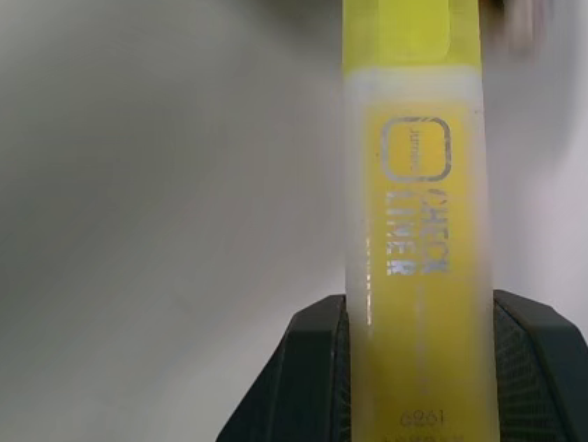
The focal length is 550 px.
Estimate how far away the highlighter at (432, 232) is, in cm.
8.8
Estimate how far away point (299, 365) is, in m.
0.071
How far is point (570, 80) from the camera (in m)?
0.193
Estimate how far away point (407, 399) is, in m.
0.085
